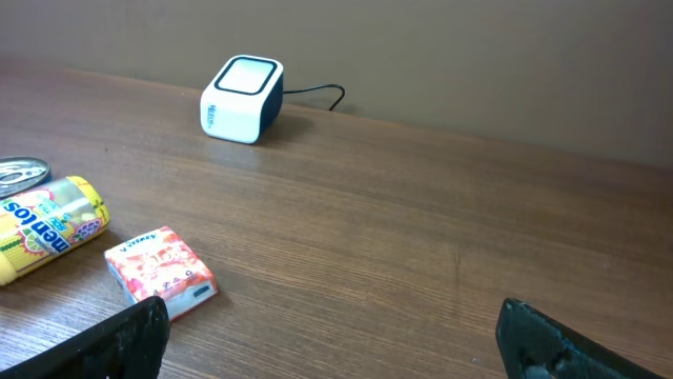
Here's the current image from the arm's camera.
Query: If I wanted my jaws lined up with the pale yellow container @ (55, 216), how far would I slide sideways, in centimeters? No need to be exact.
Result: Left by 22 cm.
Query: Should the end effector go left or right so it's aligned with the can @ (24, 170)?
Result: Left.
